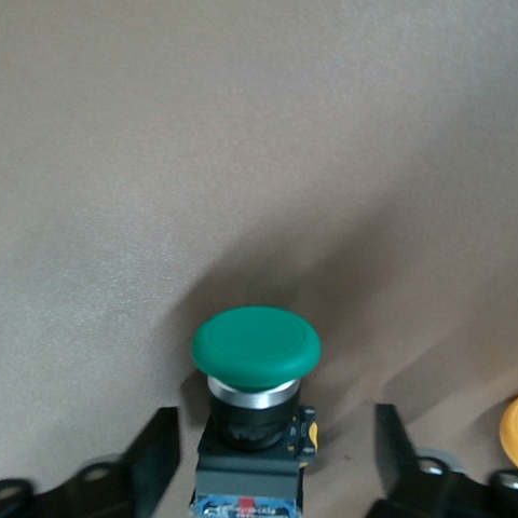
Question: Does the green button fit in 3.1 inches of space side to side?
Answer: Yes

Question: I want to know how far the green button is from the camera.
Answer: Around 4.7 inches.

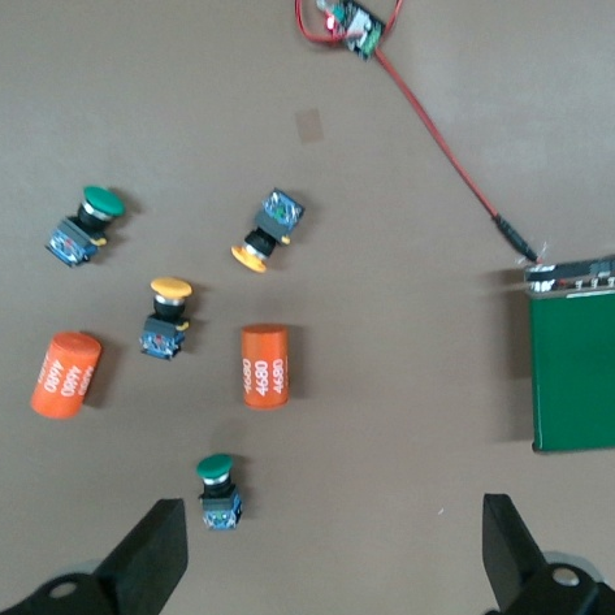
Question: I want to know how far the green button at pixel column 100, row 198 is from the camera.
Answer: Around 19.1 inches.

